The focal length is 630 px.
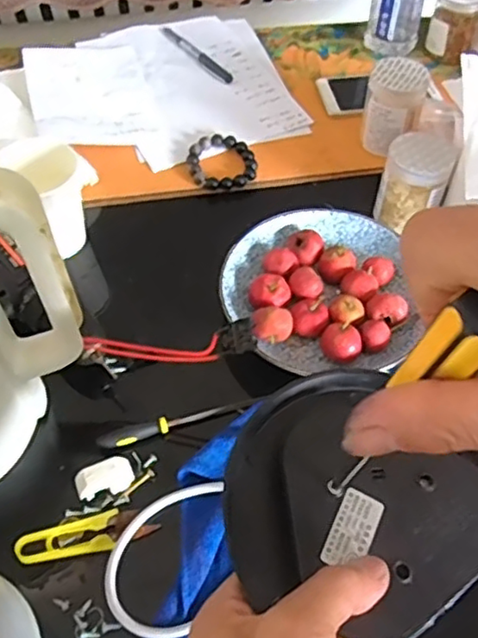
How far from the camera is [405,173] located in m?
0.546

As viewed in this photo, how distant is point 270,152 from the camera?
66.4cm

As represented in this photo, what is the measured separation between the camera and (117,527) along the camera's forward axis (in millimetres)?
434

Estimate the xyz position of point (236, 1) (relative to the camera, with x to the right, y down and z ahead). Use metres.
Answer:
(-0.003, -0.620, 1.243)

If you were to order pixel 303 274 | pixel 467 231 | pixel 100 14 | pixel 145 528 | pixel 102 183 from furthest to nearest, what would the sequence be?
1. pixel 100 14
2. pixel 102 183
3. pixel 303 274
4. pixel 145 528
5. pixel 467 231

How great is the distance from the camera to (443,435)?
17.3 cm

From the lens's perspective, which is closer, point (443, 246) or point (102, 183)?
point (443, 246)

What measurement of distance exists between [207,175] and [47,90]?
20.6 cm

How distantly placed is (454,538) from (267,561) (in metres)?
0.094

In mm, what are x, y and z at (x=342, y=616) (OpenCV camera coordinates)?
(43, 122, 256)

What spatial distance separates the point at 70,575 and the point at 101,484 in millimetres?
61

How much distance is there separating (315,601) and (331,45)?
0.702 m

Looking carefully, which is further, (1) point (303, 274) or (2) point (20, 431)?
(1) point (303, 274)

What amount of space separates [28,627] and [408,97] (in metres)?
0.547

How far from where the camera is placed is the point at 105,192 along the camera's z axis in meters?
0.630

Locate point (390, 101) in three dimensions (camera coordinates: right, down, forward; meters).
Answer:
(0.149, -0.214, 0.619)

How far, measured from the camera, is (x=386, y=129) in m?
0.639

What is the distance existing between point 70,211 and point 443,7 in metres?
0.496

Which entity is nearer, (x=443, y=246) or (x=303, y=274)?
(x=443, y=246)

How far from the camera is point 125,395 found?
1.741ft

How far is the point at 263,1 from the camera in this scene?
125.4 cm

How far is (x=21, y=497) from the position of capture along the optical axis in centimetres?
48.5

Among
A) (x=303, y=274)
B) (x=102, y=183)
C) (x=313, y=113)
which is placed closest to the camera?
(x=303, y=274)
